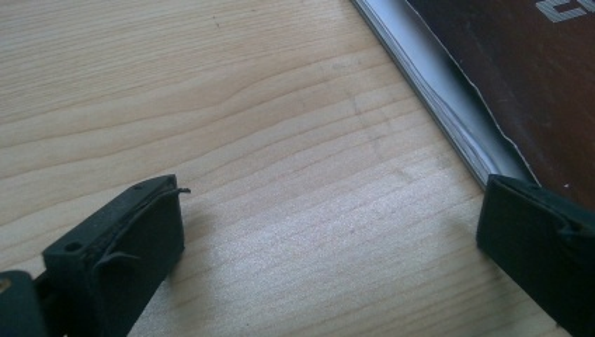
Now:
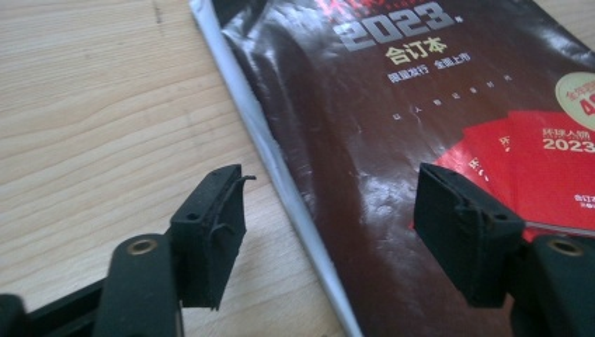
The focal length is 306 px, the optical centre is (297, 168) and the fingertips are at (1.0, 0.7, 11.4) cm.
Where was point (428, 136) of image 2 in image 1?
out of view
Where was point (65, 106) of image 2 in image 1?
[200, 83]
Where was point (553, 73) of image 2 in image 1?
out of view
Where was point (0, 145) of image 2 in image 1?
[133, 129]
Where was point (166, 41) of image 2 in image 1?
[307, 8]
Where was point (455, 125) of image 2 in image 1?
out of view
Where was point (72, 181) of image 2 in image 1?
[222, 179]
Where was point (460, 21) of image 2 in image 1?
out of view
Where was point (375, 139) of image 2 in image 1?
out of view
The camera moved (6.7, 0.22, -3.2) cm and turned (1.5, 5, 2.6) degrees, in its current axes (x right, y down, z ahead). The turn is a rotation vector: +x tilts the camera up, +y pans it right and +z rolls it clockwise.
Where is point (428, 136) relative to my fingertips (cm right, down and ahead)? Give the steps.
In image 1: out of view, so can't triangulate
Estimated depth: about 15.1 cm
Right of the camera = (x - centre x) * depth / focal length = (428 - 297) * 15.1 / 306 = 6.5 cm
Down from the camera = (y - centre y) * depth / focal length = (136 - 168) * 15.1 / 306 = -1.6 cm
Offset = (right, down, depth) - fingertips = (6.5, -1.6, 15.1) - (1.0, 0.7, 11.4) = (5.5, -2.3, 3.7) cm
Between the fingers? no
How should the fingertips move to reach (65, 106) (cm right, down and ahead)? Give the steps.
In image 1: (200, 83)
Lens distortion: small
With the camera's turn undone = (200, 83) rotated by (-1.5, -5, -2.6) degrees = (167, 94)
Disparity in x = 167 - 65 = 102 px
Pixels from centre = 167 - 297 = -130 px
Depth = (focal length * move right - pixels from centre * move ahead) / disparity = (306 * 6.7 - (-130) * (-3.2)) / 102 = (2050.2 - 416) / 102 = 1634.2 / 102 = 16.0 cm
Right of the camera: about -12.3 cm
Down from the camera: about -3.3 cm
Offset = (right, down, depth) - fingertips = (-12.3, -3.3, 16.0) - (1.0, 0.7, 11.4) = (-13.3, -4.0, 4.6) cm
Between the fingers? no
